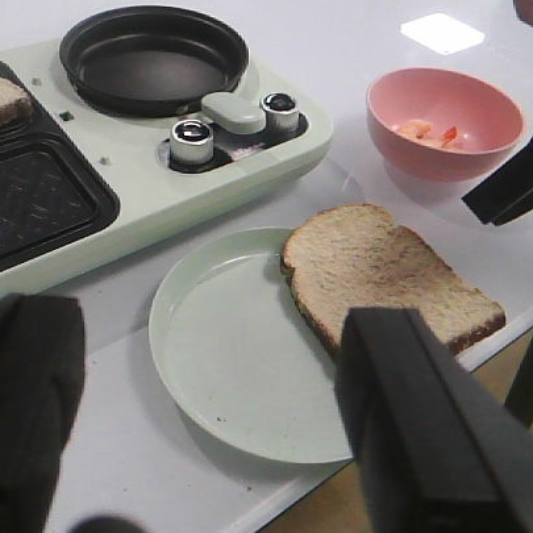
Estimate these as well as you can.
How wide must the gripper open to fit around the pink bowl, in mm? roughly 134 mm
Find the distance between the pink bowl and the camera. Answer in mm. The camera is 620 mm from the pink bowl.
